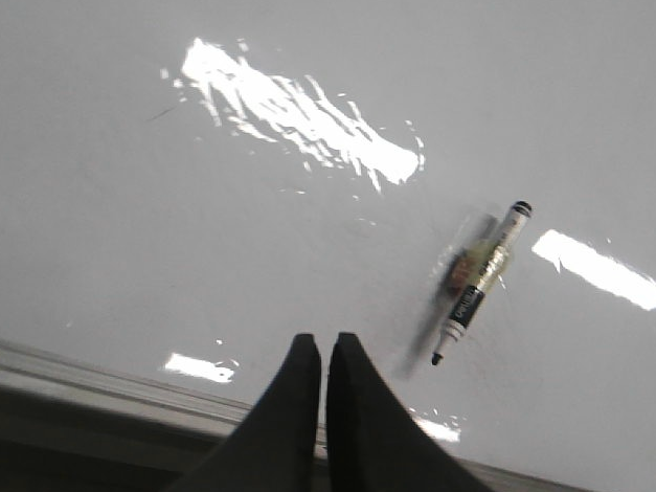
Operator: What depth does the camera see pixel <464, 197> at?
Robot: 36.0 centimeters
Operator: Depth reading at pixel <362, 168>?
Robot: 32.1 centimeters
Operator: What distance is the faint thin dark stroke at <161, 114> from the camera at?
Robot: 26.1 centimeters
